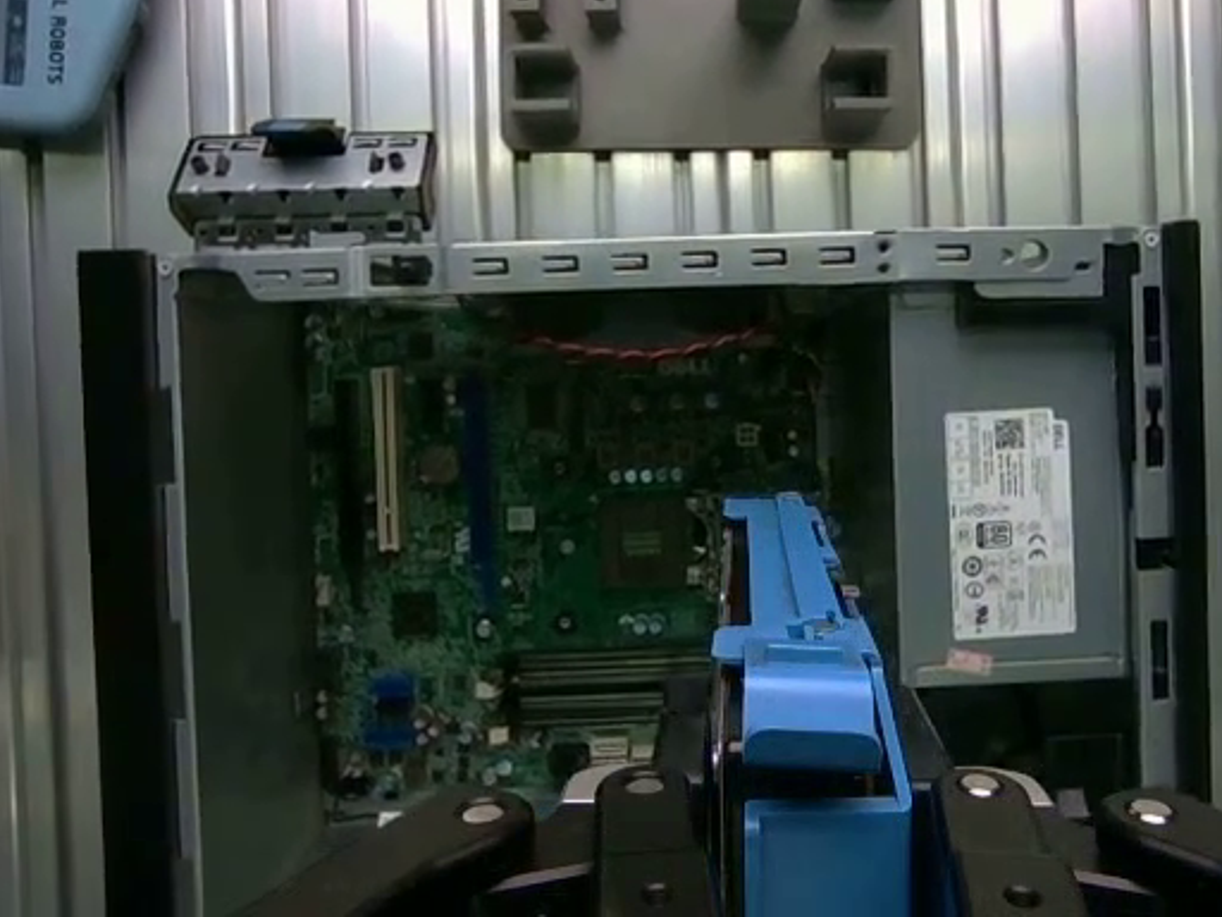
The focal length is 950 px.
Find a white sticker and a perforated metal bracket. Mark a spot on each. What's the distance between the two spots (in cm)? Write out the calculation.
White sticker: pixel (1008, 457), depth ≈ 32.1 cm
Perforated metal bracket: pixel (292, 182), depth ≈ 33.4 cm
Gap in the image plane ≈ 26.8 cm
Depth gap = 33.4 - 32.1 = 1.3 cm
Distance = √(gap in the image plane² + depth gap²) = √(26.8² + 1.3²) = 26.8 cm
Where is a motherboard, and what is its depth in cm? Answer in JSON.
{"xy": [519, 488], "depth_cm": 45.3}
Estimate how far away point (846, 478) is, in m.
0.42
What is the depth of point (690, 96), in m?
0.47
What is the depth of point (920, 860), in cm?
11.3
